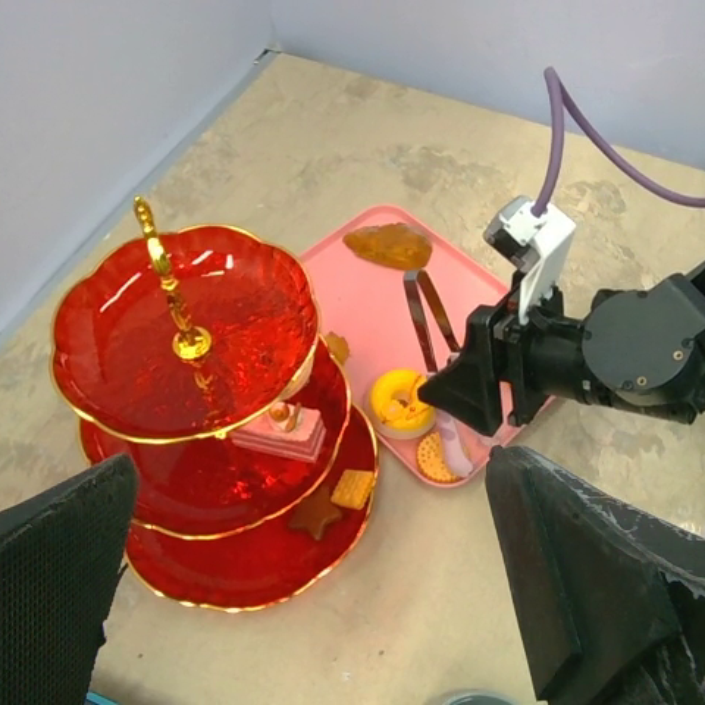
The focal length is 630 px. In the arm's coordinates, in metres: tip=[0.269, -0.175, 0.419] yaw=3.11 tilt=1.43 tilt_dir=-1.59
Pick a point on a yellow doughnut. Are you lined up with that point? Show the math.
Yellow doughnut: pixel (403, 417)
Spot straight below the gripper: (372, 689)
Offset right in the image ~ 0.032 m
Offset up in the image ~ 0.220 m
Image right, in the arm's axes = (cos(yaw), sin(yaw)) = (cos(3.11), sin(3.11)) = (-1.000, 0.032)
Image up, in the arm's axes = (-sin(yaw), cos(yaw)) = (-0.032, -1.000)
Move = offset right * image right + offset up * image up = 0.032 * (-1.000, 0.032) + 0.220 * (-0.032, -1.000) = (-0.039, -0.219) m
New position = tip + move = (0.269, -0.175) + (-0.039, -0.219) = (0.230, -0.394) m
Length of the move = sqrt((-0.039)**2 + (-0.219)**2) = 0.222 m
Lined up (within 0.02 m)? 0.222 >= 0.02, so no
